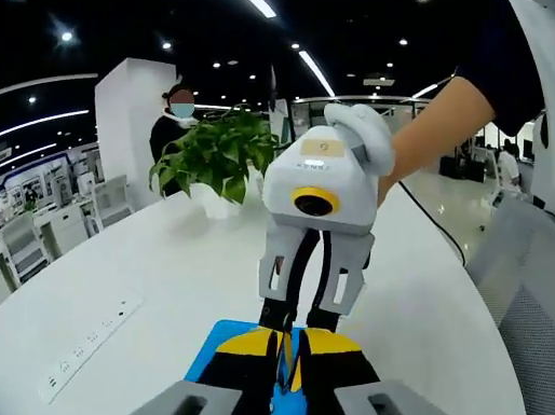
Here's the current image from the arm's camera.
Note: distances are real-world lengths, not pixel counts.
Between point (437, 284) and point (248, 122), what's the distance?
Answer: 63.0 centimeters
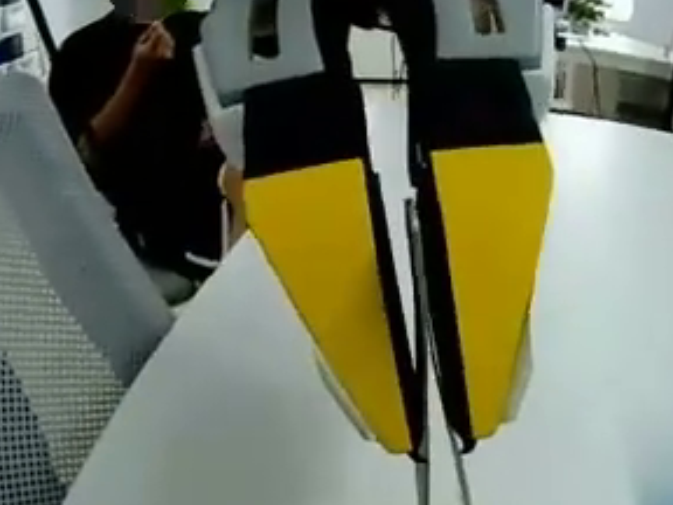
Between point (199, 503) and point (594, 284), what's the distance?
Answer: 23.0 centimeters
